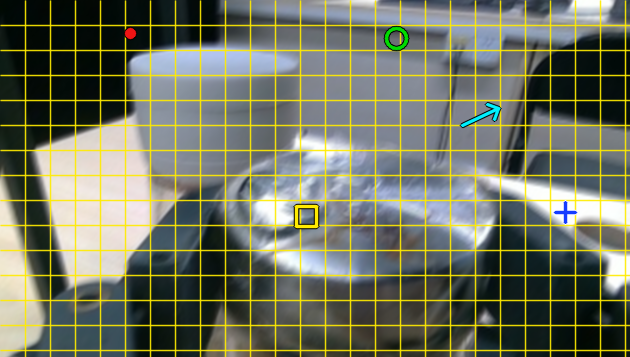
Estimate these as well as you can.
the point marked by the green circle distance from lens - 146 cm
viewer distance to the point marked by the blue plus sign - 40 cm
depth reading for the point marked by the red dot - 141 cm
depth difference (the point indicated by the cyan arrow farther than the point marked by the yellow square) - 133 cm
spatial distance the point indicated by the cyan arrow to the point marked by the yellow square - 148 cm
